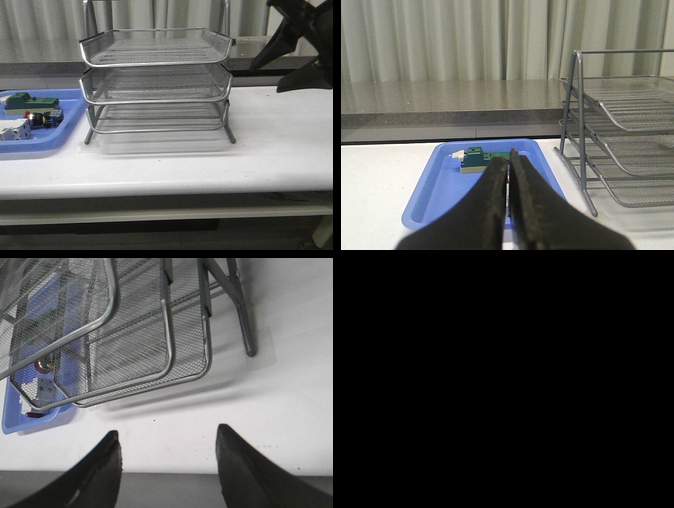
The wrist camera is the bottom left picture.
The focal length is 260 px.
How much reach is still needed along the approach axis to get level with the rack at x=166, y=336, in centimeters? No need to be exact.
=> The rack at x=166, y=336 is 10 centimeters ahead.
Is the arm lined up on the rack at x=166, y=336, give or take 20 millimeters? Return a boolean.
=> false
